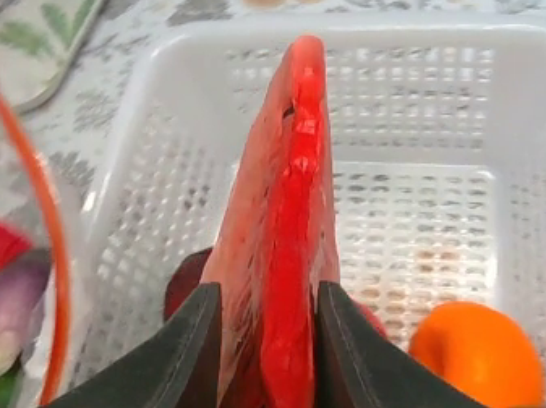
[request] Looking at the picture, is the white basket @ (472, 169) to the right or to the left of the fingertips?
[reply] right
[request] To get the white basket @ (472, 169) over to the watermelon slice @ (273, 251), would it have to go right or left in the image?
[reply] left
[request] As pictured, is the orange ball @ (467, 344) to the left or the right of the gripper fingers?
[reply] right
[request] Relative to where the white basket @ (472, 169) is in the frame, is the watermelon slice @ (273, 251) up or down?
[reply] down
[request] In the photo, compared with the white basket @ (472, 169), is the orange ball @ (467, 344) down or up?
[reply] down
